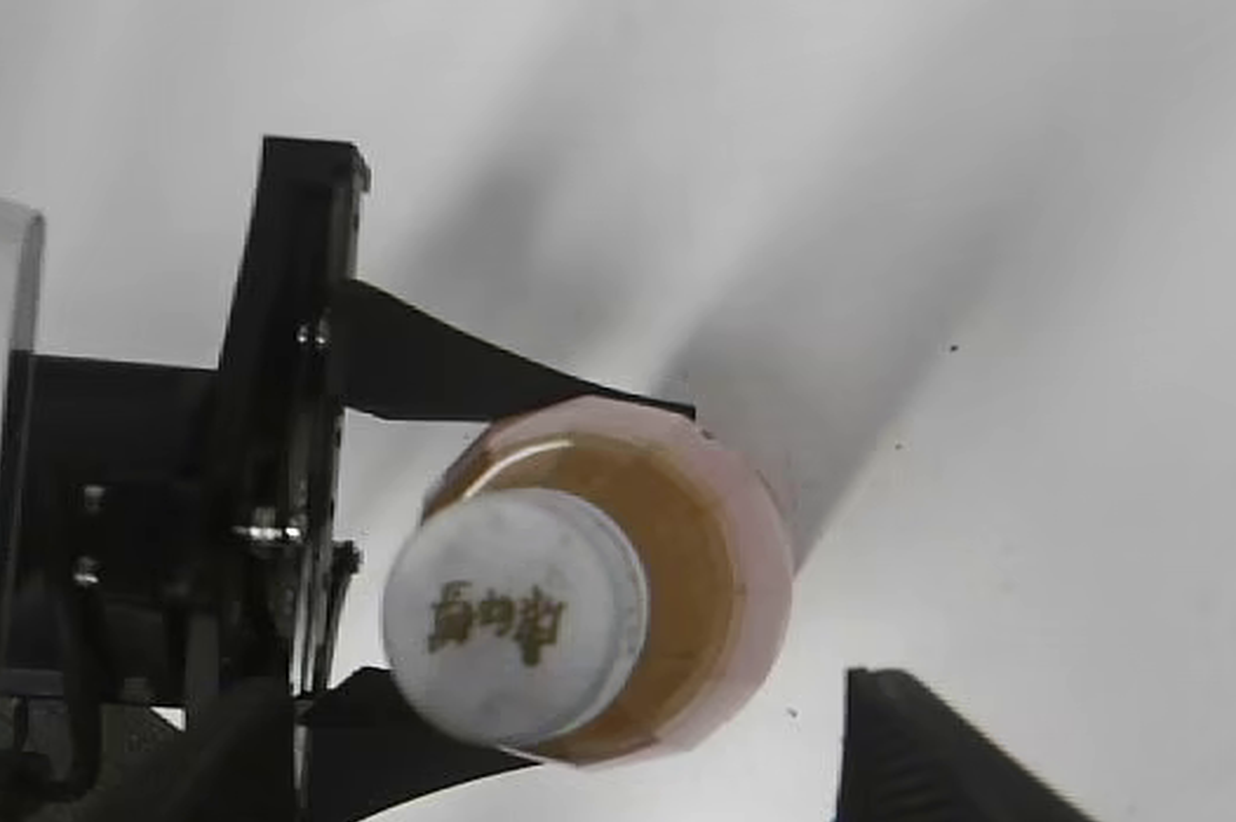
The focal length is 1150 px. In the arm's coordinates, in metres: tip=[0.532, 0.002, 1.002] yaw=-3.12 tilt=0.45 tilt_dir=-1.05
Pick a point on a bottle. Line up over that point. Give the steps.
Bottle: pixel (588, 593)
Spot straight below the gripper: (602, 726)
Offset right in the image ≈ -0.001 m
Offset up in the image ≈ 0.016 m
Image right, in the arm's axes = (cos(yaw), sin(yaw)) = (cos(-3.12), sin(-3.12)) = (-1.000, -0.022)
Image up, in the arm's axes = (-sin(yaw), cos(yaw)) = (0.022, -1.000)
Move = offset right × image right + offset up × image up = -0.001 × (-1.000, -0.022) + 0.016 × (0.022, -1.000) = (0.001, -0.016) m
New position = tip + move = (0.532, 0.002) + (0.001, -0.016) = (0.533, -0.014) m
Length of the move = √(0.001² + (-0.016)²) = 0.016 m
Lined up to begin with (within 0.02 m)? 0.016 < 0.02, so yes
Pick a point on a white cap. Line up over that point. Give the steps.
White cap: pixel (515, 600)
Spot straight below the gripper: (602, 726)
Offset right in the image ≈ -0.009 m
Offset up in the image ≈ 0.016 m
Image right, in the arm's axes = (cos(yaw), sin(yaw)) = (cos(-3.12), sin(-3.12)) = (-1.000, -0.022)
Image up, in the arm's axes = (-sin(yaw), cos(yaw)) = (0.022, -1.000)
Move = offset right × image right + offset up × image up = -0.009 × (-1.000, -0.022) + 0.016 × (0.022, -1.000) = (0.009, -0.016) m
New position = tip + move = (0.532, 0.002) + (0.009, -0.016) = (0.541, -0.014) m
Length of the move = √(0.009² + (-0.016)²) = 0.018 m
Lined up to begin with (within 0.02 m)? 0.018 < 0.02, so yes
